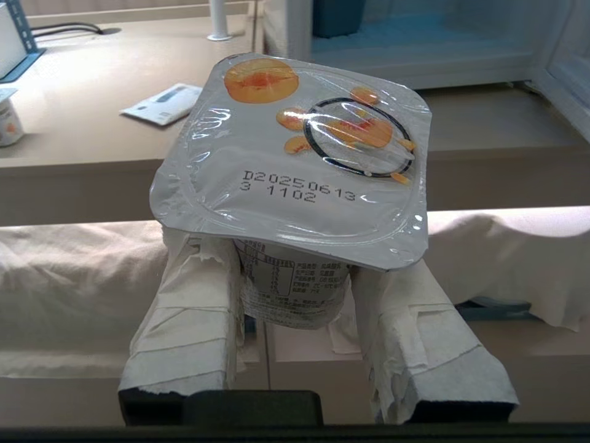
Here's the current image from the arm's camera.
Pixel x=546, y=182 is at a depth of 54.5 cm.
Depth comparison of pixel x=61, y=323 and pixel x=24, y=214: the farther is pixel x=61, y=323.
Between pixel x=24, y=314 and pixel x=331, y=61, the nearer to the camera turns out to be pixel x=331, y=61.
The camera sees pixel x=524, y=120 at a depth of 54.9 cm.
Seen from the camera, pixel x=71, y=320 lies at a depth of 79.5 cm.
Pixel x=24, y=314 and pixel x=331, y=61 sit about 78.4 cm from each other.
